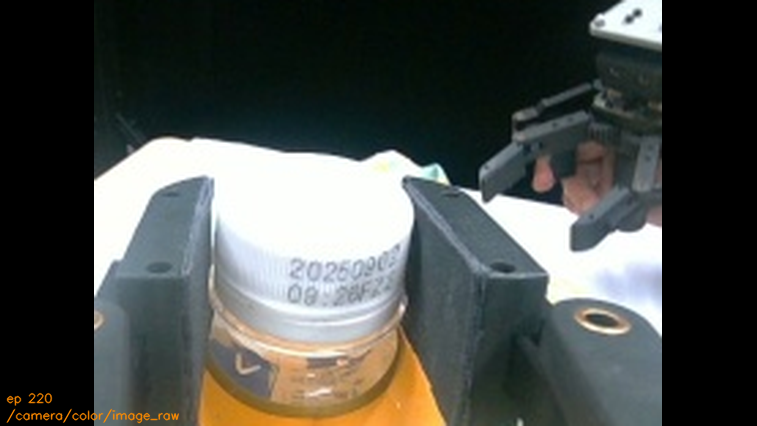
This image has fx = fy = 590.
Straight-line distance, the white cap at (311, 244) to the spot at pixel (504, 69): 1.25 m.
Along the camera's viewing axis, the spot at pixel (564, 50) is 1.23 m out.
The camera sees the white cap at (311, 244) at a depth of 0.09 m.
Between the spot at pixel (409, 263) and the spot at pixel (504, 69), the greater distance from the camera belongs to the spot at pixel (504, 69).
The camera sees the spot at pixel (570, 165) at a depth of 0.45 m.
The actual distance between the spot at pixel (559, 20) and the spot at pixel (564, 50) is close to 0.06 m.
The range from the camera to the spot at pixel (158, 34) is 1.50 m.
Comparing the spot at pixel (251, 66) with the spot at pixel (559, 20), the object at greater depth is the spot at pixel (251, 66).
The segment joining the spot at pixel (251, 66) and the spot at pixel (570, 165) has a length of 1.16 m.
